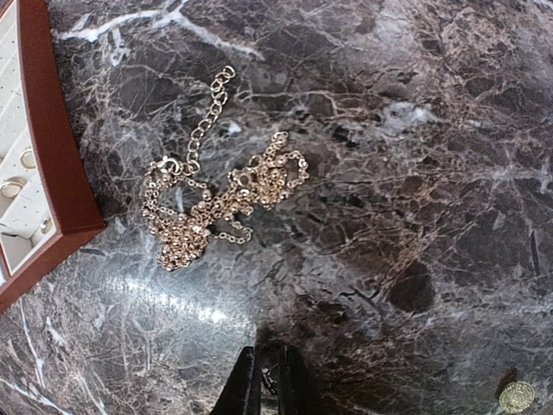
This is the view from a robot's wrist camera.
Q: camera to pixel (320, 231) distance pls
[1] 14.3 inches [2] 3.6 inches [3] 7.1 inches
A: 2
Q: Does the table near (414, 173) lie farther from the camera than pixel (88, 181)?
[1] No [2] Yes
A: 1
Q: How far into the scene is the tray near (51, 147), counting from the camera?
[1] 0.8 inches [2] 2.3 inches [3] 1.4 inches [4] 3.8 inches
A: 4
